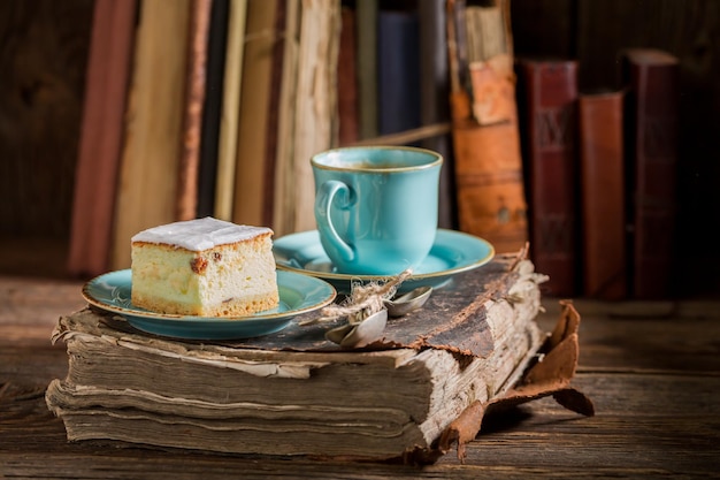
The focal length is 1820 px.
The brown leather book at 651,166 and the old weathered book at 318,376: which of them is farther from the lens?
the brown leather book
The turquoise coffee cup at 376,206 and the book with gold lettering at 552,167: which of them is farther from the lens?
the book with gold lettering
Point 620,104 and point 447,333: which of them is farther from the lens?
point 620,104
Point 415,253 and point 553,9: which of them is farther from the lens?
point 553,9
Need depth of the blue ceramic plate at 209,327 from the camera. Don't use digits.
four feet
What distance separates the book with gold lettering at 552,167 from the turquoise coffee cup at 376,206? Don't use digits.
one foot
